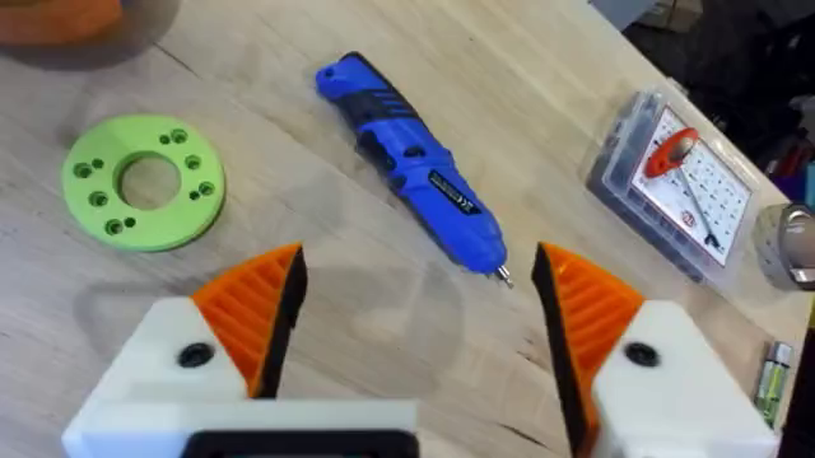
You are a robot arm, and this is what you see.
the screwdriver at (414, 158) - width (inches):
2.1
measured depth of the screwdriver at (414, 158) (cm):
35.0
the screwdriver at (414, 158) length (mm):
226
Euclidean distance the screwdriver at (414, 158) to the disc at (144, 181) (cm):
18.4
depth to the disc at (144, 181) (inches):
12.1
